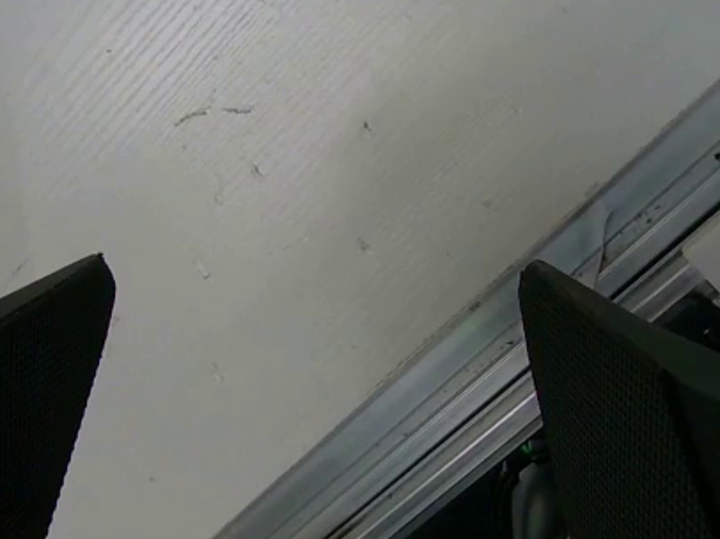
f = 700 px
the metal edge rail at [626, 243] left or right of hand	right
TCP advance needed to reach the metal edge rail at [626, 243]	8.8 cm
